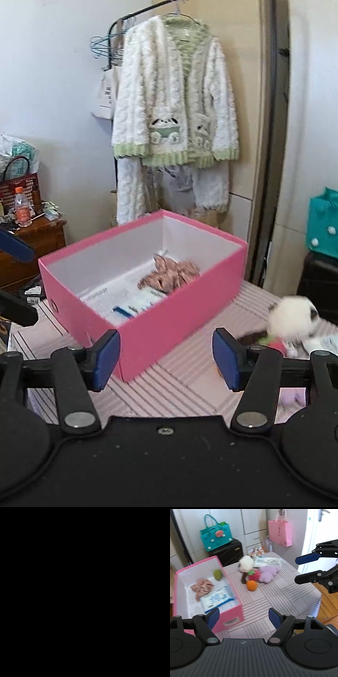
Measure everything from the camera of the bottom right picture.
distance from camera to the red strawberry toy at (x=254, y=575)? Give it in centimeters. 43 cm
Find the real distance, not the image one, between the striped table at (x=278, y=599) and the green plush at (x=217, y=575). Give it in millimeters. 286 mm
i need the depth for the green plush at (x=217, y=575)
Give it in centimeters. 48 cm
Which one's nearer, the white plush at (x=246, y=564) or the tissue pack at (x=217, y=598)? The tissue pack
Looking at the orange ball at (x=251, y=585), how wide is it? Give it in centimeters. 4 cm
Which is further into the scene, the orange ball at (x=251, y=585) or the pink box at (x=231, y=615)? The orange ball
